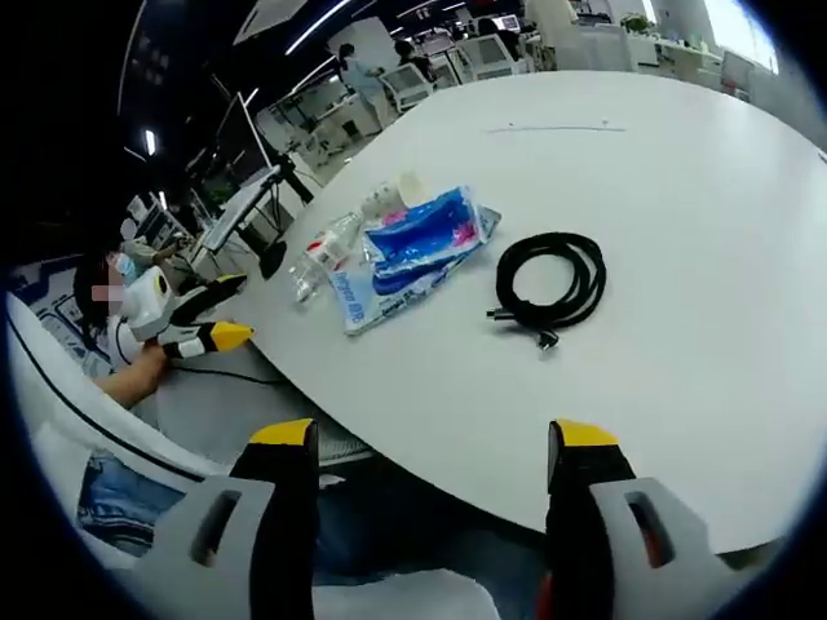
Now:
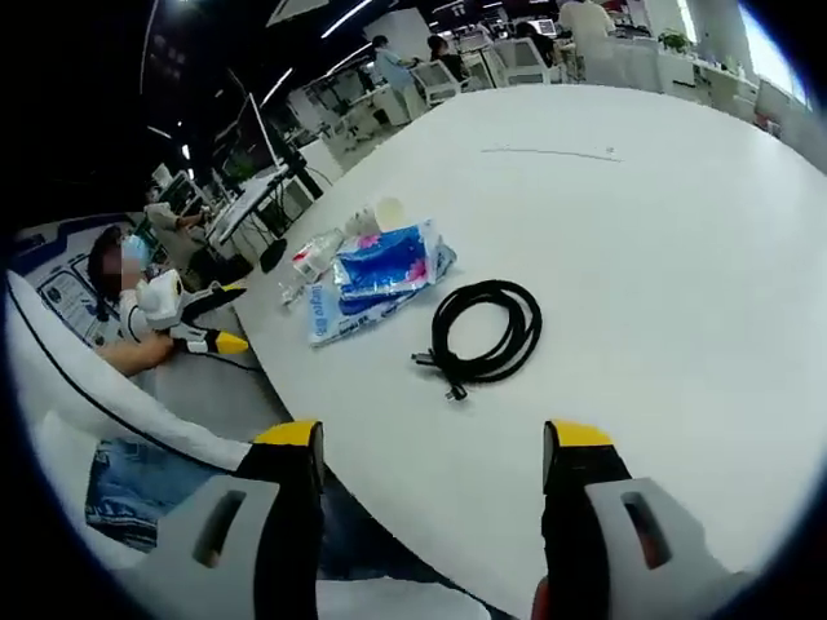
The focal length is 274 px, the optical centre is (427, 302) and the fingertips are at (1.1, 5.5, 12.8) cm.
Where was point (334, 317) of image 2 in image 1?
[369, 299]
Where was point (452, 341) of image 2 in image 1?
[520, 293]
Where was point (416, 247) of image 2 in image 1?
[457, 211]
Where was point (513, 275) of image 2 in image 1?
[562, 229]
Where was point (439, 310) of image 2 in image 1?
[501, 263]
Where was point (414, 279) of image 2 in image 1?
[461, 243]
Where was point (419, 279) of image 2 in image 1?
[467, 242]
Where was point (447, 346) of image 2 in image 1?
[518, 298]
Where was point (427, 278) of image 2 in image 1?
[477, 238]
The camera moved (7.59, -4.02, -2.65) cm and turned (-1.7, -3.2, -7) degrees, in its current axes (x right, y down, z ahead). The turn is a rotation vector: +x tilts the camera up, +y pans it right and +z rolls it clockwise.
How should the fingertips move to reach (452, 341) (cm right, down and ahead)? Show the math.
In image 1: (520, 293)
Lens distortion: small
Corrected for the turn = (520, 293) rotated by (1.7, 3.2, 7) degrees = (538, 297)
Shift in x = 538 - 452 = 86 px
Pixels from centre = 538 - 427 = 111 px
Depth = (focal length × move right - pixels from centre × move ahead) / shift = (274 × 7.59 - 111 × (-2.65)) / 86 = (2079.66 - (-294.15)) / 86 = 2373.81 / 86 = 27.6 cm
Right of the camera = (x - centre x) × depth / focal length = (452 - 427) × 27.6 / 274 = 2.5 cm
Down from the camera = (y - centre y) × depth / focal length = (341 - 302) × 27.6 / 274 = 3.9 cm
Offset = (right, down, depth) - fingertips = (2.5, 3.9, 27.6) - (1.1, 5.5, 12.8) = (1.4, -1.6, 14.8) cm
If I closed now, would that point be between the fingertips? no
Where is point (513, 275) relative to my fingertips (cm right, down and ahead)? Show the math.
In image 1: (562, 229)
Lens distortion: too large to triangulate
Depth ≈ 28.3 cm
Right of the camera ≈ 9.3 cm
Down from the camera ≈ -2.8 cm
Offset = (right, down, depth) - fingertips = (9.3, -2.8, 28.3) - (1.1, 5.5, 12.8) = (8.2, -8.3, 15.5) cm
If I closed now, would that point be between the fingertips? no
